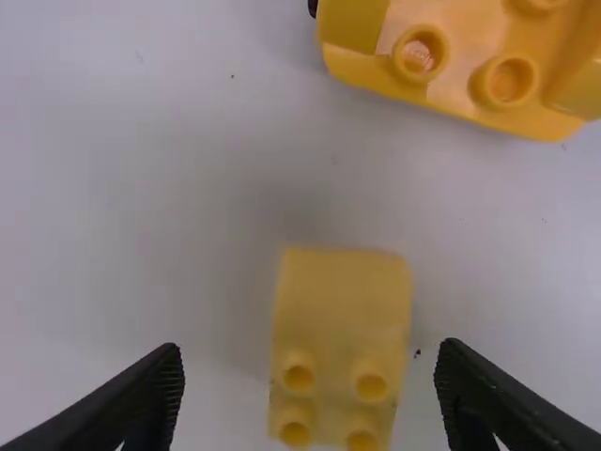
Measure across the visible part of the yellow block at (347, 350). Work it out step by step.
Real size ≈ 3.2 cm
Opposite edges: (270, 346), (406, 354)
Size in pixels = √((406 − 270)² + (354 − 346)²) = 136 px
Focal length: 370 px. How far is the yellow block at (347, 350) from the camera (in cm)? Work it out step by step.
Depth = focal length × real size / size in pixels = 370 × 3.2 / 136 = 8.7 cm
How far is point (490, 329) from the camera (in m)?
0.103
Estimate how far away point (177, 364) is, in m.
0.091
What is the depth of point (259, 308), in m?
0.107
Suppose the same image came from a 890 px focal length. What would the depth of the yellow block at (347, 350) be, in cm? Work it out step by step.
Depth = focal length × real size / size in pixels = 890 × 3.2 / 136 = 20.9 cm
